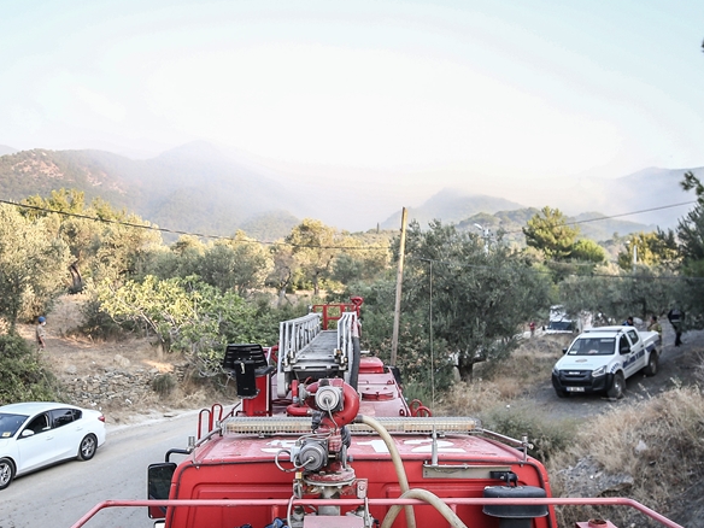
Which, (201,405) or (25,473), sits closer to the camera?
(25,473)

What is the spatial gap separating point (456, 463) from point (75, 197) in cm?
5244

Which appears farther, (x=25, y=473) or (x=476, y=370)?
(x=476, y=370)

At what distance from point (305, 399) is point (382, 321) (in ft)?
55.4

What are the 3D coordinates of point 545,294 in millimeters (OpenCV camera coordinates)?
(7172, 1199, 25918)

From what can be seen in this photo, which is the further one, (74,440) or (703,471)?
(74,440)

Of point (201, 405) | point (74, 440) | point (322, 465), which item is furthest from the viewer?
point (201, 405)

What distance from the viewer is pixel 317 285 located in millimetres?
46733

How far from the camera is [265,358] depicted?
26.2ft

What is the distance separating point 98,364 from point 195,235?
87.3 feet

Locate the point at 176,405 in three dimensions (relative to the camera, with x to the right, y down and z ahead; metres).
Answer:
(-6.08, 4.89, 22.55)

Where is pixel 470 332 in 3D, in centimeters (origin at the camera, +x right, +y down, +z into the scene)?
(412, 245, 2419)

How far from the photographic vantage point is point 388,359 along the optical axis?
2330 centimetres

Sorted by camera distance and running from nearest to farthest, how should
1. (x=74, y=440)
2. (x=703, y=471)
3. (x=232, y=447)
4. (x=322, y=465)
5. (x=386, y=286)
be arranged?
(x=322, y=465)
(x=232, y=447)
(x=703, y=471)
(x=74, y=440)
(x=386, y=286)

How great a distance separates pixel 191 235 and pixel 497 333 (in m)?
29.0

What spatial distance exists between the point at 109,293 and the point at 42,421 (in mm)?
11938

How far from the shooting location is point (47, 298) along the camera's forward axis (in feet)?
88.9

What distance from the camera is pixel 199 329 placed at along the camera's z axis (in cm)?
2437

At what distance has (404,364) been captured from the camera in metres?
23.9

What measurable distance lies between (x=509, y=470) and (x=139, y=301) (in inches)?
852

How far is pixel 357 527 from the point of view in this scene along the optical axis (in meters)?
3.87

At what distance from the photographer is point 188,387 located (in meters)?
24.0

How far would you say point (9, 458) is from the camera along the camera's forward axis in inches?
490
